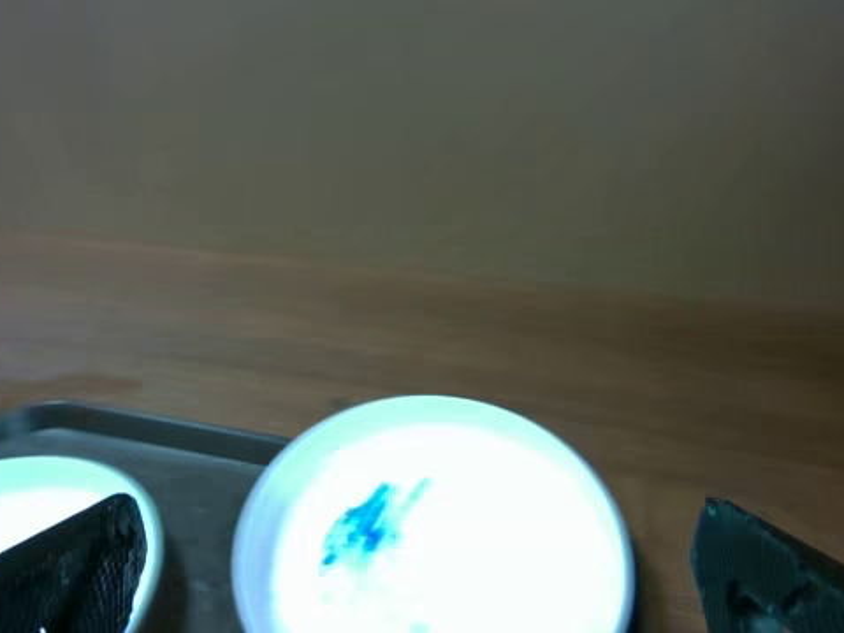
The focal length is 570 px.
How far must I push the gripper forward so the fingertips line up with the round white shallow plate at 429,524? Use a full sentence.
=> The fingertips would draw even with the round white shallow plate at 429,524 after a forward move of 15.7 cm.
